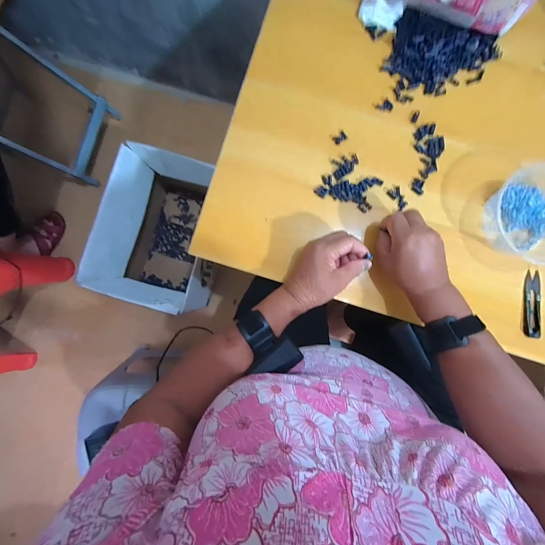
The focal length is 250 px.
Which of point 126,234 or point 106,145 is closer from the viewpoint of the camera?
point 126,234

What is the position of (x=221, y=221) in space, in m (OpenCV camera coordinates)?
(-0.080, -0.080, 0.393)

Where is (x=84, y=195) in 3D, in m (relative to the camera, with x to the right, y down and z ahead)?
(-0.727, -0.297, 0.964)

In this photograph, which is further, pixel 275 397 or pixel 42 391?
pixel 42 391

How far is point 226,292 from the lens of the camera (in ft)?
2.931

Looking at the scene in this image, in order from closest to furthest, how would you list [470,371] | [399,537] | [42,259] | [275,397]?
[399,537], [275,397], [470,371], [42,259]

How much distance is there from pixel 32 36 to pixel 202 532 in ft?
4.733

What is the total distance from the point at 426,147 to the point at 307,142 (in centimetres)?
19.1

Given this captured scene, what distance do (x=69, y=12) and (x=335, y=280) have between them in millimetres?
1132

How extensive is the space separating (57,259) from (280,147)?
983mm

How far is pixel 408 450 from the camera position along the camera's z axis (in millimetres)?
213

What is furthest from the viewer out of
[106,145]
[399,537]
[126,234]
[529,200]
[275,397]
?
[106,145]

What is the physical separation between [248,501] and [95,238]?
685 millimetres

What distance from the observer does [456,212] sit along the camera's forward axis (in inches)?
15.40

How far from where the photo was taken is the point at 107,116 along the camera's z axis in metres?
0.933

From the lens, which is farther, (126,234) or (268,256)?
(126,234)

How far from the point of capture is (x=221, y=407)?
239mm

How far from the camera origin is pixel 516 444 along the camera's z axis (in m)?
0.243

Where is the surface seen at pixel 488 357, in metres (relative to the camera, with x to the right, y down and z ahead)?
(0.243, 0.096, 0.280)

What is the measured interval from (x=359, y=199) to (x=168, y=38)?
814 millimetres

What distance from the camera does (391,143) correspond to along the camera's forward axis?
0.406 m

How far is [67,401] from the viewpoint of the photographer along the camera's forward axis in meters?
1.065

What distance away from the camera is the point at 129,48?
0.834 m
